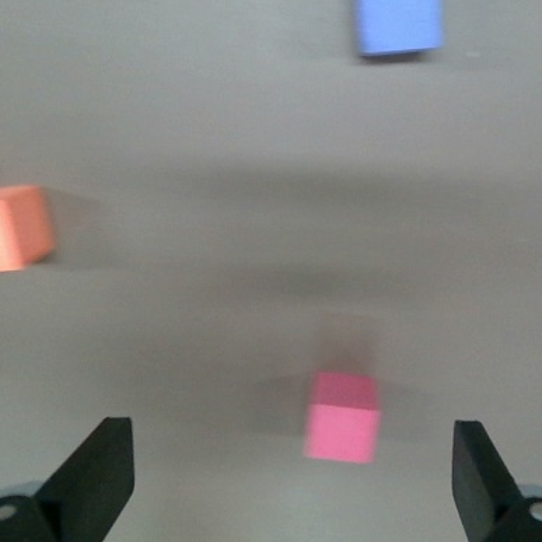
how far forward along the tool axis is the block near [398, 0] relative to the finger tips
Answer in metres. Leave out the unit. 0.261
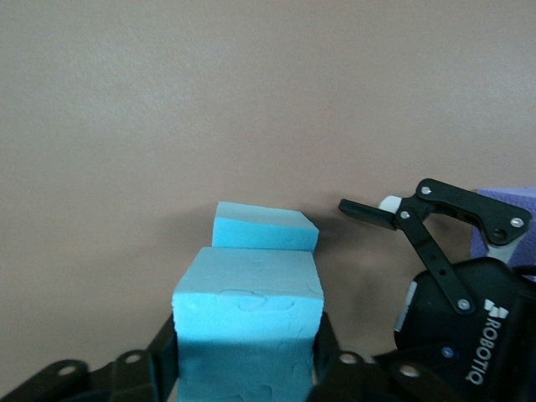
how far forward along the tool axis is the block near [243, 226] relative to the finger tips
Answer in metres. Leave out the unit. 0.022
